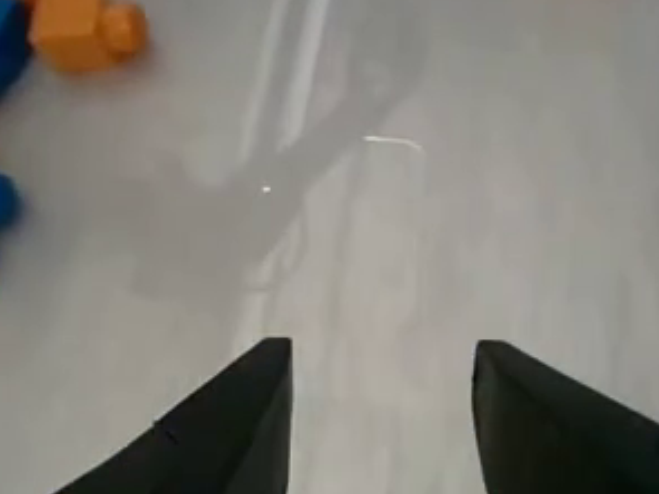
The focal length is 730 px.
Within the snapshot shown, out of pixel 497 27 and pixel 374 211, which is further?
pixel 497 27

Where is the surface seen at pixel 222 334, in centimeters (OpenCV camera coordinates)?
(-5.0, 4.0, 33.1)

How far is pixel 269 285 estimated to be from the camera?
0.338 m

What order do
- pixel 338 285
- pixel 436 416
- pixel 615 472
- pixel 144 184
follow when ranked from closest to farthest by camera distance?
pixel 615 472 → pixel 436 416 → pixel 338 285 → pixel 144 184

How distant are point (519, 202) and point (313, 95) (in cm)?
12.0

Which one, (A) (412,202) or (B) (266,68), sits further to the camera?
(B) (266,68)

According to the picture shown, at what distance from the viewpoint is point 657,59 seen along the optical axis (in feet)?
1.181

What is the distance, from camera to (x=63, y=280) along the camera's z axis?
1.160 feet

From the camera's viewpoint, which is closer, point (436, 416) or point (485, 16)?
point (436, 416)

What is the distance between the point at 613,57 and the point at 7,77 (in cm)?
32.9

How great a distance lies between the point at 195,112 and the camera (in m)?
0.386

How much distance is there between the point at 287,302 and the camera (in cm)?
33.3

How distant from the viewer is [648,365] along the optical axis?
300mm

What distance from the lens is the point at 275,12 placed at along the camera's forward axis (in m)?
0.408

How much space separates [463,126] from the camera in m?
0.360

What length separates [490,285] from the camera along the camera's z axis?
32.4 cm

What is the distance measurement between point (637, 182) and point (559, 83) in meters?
0.064

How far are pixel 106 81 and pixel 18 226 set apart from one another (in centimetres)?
9.6

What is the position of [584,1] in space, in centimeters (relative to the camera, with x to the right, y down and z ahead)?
(13.2, -12.8, 38.1)

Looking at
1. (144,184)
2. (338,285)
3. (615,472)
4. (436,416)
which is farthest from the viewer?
(144,184)

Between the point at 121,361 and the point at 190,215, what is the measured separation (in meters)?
0.079

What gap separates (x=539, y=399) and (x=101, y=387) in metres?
0.281

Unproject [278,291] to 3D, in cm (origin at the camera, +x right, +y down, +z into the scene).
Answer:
(-2.4, 2.1, 33.6)
